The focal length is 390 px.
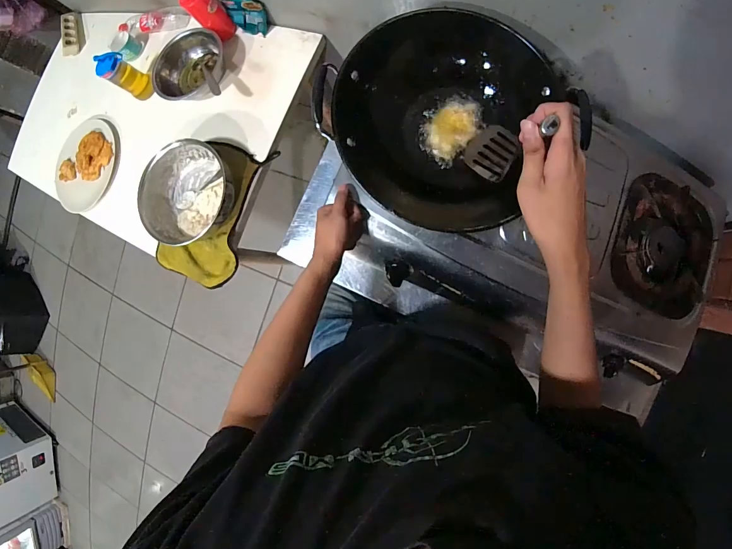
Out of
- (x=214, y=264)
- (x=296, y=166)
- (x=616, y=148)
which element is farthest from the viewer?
(x=296, y=166)

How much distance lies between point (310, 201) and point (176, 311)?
1.216 m

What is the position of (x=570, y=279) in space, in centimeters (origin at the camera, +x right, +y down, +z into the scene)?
(18.8, 0.6, 32.2)

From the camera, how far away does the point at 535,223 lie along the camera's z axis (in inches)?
12.41

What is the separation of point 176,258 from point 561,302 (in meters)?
0.745

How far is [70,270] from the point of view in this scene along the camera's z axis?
177.0cm

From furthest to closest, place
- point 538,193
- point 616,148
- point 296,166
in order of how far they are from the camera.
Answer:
point 296,166
point 616,148
point 538,193

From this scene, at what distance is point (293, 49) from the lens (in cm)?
74.8

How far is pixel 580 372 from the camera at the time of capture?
351mm

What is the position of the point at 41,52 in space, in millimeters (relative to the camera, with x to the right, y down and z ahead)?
(-1822, -1241, 1330)

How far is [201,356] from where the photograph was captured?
161.8cm

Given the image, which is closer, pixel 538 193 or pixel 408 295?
pixel 538 193

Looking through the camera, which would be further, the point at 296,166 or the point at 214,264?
the point at 296,166

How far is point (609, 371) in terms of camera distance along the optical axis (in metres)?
0.569

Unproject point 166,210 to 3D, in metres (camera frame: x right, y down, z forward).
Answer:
(-0.433, -0.136, 0.757)

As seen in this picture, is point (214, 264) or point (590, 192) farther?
point (214, 264)

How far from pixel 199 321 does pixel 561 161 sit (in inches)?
63.56

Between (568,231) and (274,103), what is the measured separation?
2.164 ft

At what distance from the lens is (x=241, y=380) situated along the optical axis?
16.61 inches

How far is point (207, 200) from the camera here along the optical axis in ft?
2.441

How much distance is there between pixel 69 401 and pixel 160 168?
80.00 inches

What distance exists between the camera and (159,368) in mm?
1653

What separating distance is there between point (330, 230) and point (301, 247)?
19.1 centimetres
